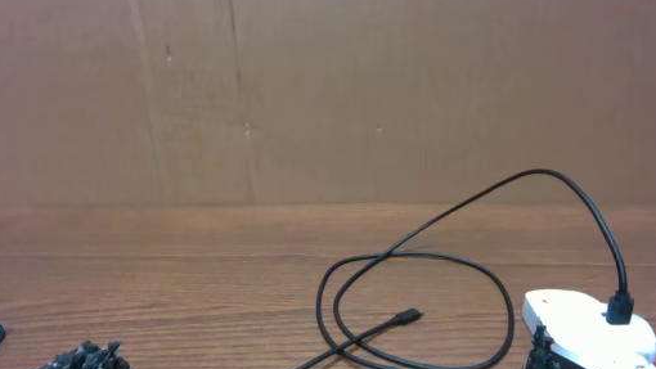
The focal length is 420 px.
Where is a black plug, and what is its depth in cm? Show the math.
Location: (621, 301)
Edge pixels: (617, 324), (622, 293)
Span in the image = √((622 - 617)² + (324 - 293)²) = 31 px
Real span ≈ 2.2 cm
Depth = focal length × real span / span in the image = 420 × 2.2 / 31 = 29.8 cm
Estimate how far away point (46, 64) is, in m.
0.604
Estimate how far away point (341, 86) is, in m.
0.572
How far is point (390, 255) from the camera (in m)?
0.490
